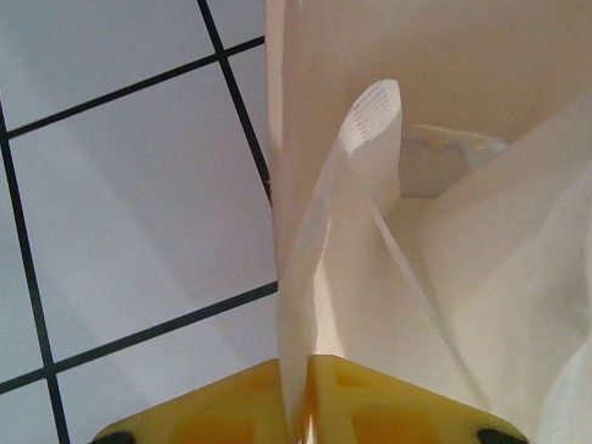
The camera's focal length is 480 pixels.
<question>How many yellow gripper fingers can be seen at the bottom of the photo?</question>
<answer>Two</answer>
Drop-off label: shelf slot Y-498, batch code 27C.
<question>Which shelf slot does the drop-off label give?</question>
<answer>The label gives shelf slot Y-498.</answer>
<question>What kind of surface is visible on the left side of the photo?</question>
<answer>White tiles with dark grout lines</answer>
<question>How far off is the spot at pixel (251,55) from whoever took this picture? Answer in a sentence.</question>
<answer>The depth is 201 mm.</answer>
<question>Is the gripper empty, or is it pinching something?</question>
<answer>Pinching thin, pale material</answer>
